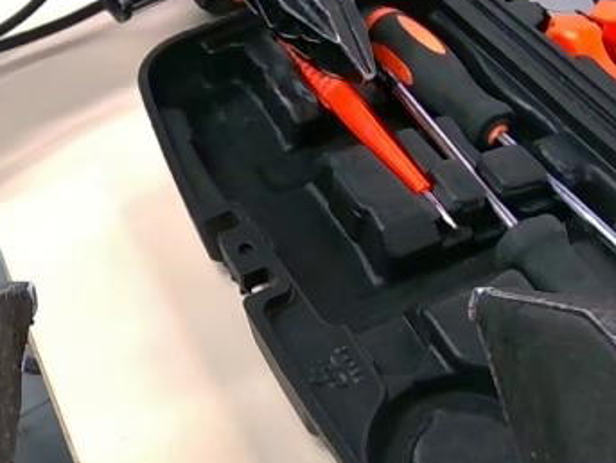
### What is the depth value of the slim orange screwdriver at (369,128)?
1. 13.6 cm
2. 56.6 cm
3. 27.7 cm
3. 27.7 cm

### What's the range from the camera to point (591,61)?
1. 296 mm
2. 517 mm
1. 296 mm

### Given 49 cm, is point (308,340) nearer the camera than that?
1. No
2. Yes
2. Yes

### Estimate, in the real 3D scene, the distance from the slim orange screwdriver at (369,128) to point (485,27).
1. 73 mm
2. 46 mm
1. 73 mm

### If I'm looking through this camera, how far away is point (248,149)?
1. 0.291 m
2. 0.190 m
1. 0.291 m

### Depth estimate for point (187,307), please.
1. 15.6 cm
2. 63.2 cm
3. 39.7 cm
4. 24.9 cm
4. 24.9 cm

